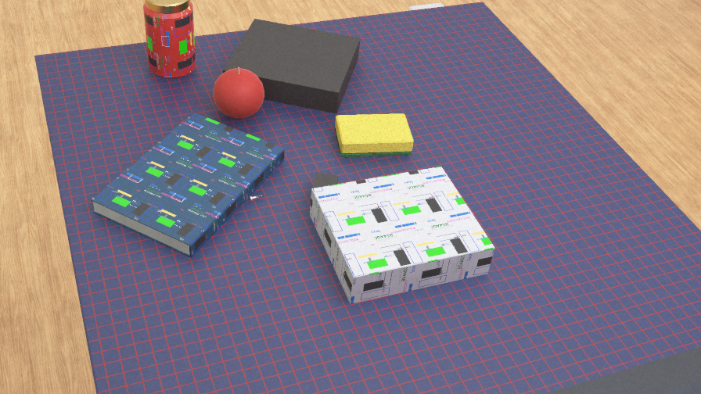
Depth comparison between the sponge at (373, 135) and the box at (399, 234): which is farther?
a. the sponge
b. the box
a.
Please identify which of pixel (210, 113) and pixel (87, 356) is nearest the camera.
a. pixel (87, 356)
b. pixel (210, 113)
b.
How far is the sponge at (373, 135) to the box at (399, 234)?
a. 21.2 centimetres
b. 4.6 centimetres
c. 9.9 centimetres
a.
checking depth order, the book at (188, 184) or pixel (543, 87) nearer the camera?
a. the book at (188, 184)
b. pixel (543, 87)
a.
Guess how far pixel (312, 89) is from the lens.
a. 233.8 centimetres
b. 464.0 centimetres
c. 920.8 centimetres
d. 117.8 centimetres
d.
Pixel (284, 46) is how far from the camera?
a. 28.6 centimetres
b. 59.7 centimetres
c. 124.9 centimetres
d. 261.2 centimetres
c.
